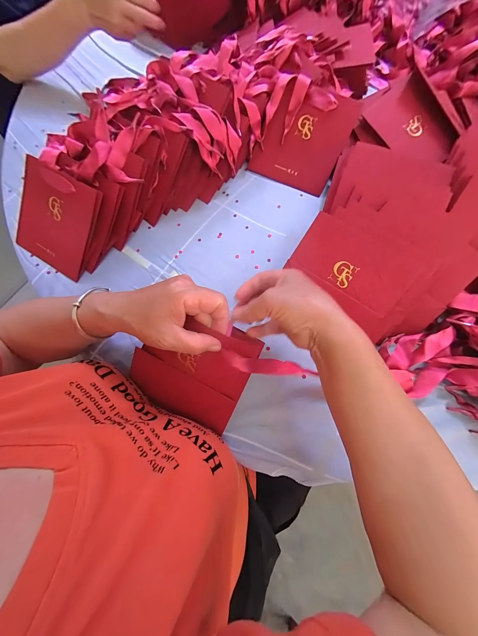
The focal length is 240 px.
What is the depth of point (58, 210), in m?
0.351
